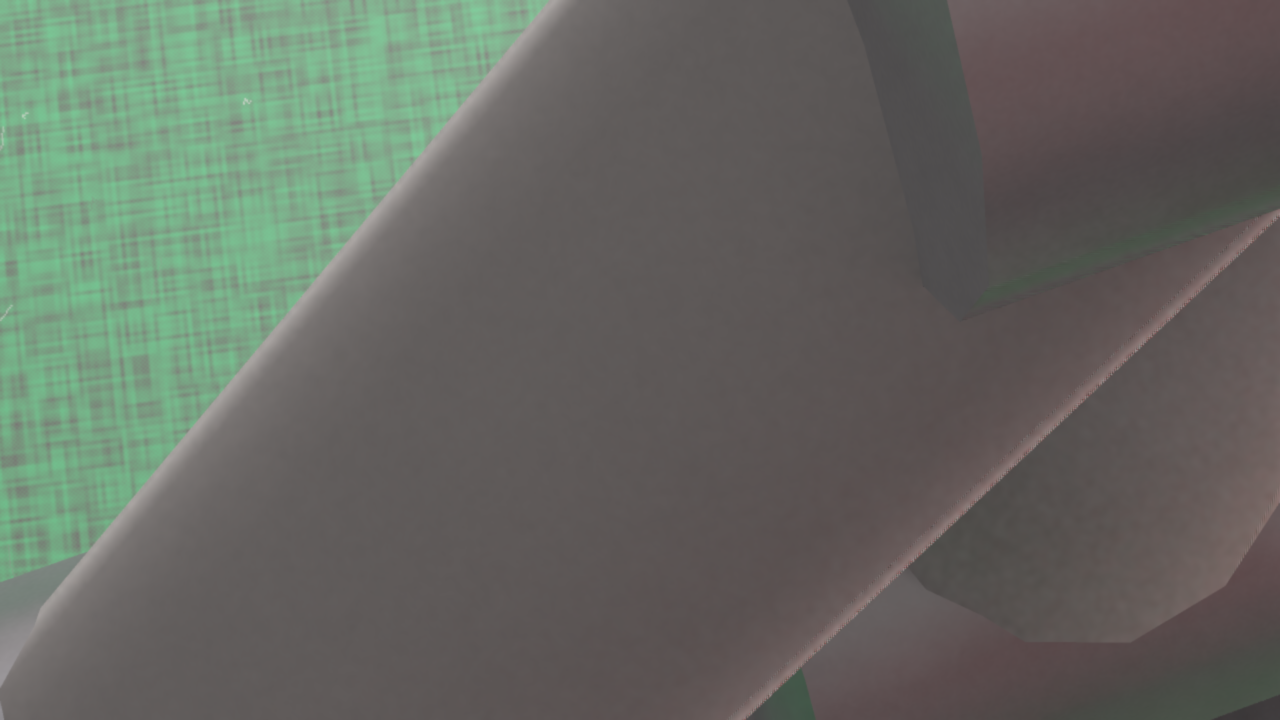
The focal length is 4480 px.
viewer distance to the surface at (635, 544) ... 50.6 centimeters
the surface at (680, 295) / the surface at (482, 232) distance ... 3.1 centimeters
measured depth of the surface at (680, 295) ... 48.4 centimeters
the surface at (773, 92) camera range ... 46.8 centimeters
